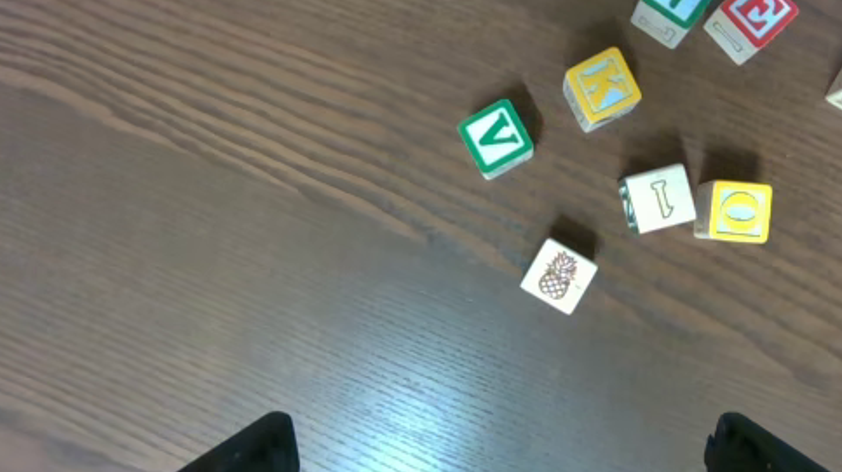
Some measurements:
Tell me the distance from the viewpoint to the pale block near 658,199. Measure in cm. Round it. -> Roughly 29cm.
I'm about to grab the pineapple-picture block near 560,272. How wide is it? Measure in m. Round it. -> Just about 0.03m.
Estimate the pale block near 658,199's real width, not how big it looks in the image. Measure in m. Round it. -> 0.03m, roughly.
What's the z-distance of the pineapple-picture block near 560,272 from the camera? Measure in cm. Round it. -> Estimated at 29cm.
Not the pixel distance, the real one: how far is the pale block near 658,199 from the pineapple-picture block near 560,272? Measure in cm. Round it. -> Around 6cm.
